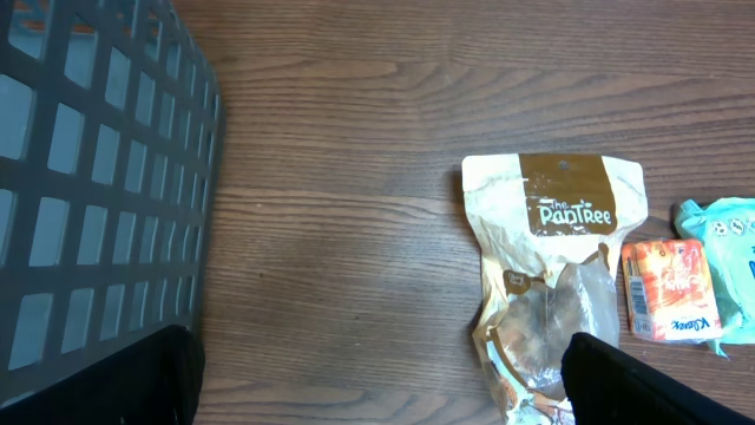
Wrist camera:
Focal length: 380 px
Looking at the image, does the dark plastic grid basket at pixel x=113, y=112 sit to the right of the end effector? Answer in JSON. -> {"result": false}
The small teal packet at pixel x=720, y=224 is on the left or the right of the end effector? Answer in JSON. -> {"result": "right"}
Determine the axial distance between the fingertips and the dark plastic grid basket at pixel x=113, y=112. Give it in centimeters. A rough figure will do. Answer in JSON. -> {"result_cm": 11}
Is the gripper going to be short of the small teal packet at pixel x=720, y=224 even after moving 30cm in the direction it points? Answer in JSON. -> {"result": false}
